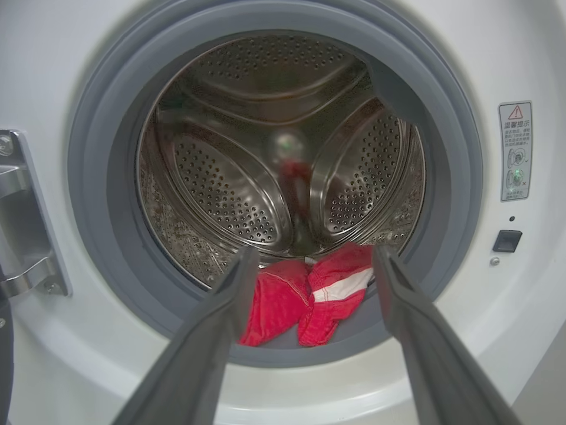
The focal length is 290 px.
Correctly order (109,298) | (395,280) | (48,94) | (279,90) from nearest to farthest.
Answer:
(395,280), (48,94), (109,298), (279,90)

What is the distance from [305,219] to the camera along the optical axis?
62.6 cm

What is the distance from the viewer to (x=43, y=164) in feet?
0.737

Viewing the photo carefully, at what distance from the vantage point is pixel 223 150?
59.1cm

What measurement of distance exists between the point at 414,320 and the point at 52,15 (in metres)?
0.259

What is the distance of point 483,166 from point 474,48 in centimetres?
8.8

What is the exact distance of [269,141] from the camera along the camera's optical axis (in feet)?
1.882

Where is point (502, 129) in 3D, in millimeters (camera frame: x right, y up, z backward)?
(169, 65, -203)

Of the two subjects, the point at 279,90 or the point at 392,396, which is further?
the point at 279,90

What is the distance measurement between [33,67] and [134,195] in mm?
133

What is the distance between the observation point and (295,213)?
0.622m

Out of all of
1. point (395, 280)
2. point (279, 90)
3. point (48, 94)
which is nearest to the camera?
point (395, 280)

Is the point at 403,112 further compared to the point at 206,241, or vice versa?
the point at 206,241

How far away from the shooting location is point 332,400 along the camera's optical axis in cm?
32.2

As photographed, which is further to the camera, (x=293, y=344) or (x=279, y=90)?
(x=279, y=90)

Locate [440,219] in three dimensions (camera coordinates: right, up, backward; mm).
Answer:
(144, -7, -246)

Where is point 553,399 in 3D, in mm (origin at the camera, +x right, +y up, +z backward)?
(625, -434, -552)

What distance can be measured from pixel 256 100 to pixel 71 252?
1.302ft

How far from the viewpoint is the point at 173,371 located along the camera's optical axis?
61 millimetres

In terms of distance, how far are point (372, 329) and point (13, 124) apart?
34.1 cm

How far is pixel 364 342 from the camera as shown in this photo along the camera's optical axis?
28.7cm

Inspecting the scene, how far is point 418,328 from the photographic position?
6.5cm

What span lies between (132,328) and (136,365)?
0.164 ft
